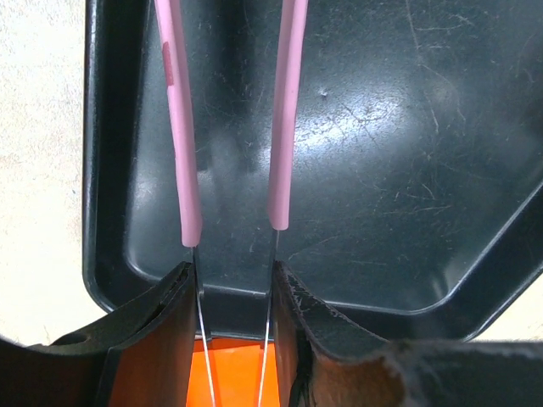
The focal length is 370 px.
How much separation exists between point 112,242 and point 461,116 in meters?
0.18

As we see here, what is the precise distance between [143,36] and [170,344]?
11.5cm

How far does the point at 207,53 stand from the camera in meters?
0.15

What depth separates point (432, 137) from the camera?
179mm

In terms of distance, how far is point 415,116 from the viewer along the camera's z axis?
0.562 feet

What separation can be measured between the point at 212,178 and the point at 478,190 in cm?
14.2

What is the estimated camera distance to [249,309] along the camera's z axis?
0.731ft

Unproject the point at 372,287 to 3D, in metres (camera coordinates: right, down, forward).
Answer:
(0.064, 0.053, 0.235)

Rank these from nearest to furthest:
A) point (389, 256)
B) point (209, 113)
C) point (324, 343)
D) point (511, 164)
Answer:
1. point (324, 343)
2. point (209, 113)
3. point (511, 164)
4. point (389, 256)

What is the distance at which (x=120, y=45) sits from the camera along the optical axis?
0.423 feet

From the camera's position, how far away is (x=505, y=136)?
0.18m

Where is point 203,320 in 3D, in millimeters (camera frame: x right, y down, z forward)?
(-40, 69, 211)

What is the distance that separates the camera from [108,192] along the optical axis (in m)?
0.16

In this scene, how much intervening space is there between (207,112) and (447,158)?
120 mm

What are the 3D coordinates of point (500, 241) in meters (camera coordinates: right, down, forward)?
(0.135, 0.022, 0.220)

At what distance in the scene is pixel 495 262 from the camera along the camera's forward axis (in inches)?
8.80

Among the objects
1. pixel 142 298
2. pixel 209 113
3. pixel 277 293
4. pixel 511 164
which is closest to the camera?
pixel 142 298

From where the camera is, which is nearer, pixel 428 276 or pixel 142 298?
pixel 142 298

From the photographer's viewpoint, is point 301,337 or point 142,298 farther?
point 142,298

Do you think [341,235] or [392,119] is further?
[341,235]

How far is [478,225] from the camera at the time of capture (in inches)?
8.43

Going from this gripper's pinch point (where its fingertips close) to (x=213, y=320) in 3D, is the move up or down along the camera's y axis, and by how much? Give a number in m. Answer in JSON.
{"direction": "down", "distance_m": 0.043}

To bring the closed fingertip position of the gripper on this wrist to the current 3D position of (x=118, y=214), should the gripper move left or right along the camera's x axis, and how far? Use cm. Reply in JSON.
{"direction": "left", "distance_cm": 6.1}

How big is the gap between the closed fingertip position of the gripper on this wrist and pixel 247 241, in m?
0.06

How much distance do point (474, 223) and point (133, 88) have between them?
19.4 centimetres

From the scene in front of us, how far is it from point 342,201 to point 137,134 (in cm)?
10.8

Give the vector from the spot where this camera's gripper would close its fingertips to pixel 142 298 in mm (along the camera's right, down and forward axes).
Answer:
(-20, -1, -50)
